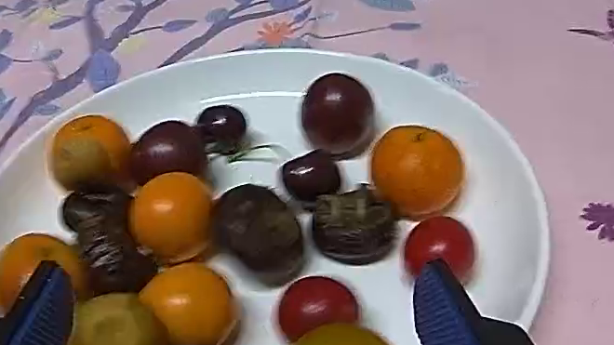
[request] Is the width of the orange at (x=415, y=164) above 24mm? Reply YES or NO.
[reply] YES.
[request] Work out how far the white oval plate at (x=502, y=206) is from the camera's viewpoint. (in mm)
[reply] 221mm or so.
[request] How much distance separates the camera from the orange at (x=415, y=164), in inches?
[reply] About 9.3in.
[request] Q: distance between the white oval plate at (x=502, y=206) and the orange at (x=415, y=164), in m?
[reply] About 0.042m.
